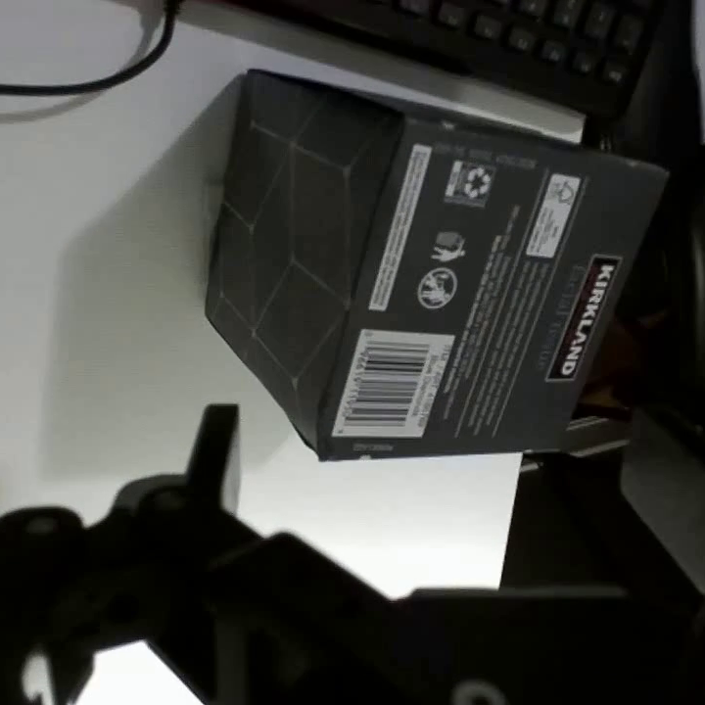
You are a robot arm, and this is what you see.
Exceeds 7 inches in width: the Kirkland box at x=429, y=233? -> no
Next: overall length of the Kirkland box at x=429, y=233. -> Roughly 6.5 inches at its longest.
Give the depth of the barcode label at x=399, y=358 relative to the camera. -> Its depth is about 9.4 inches.
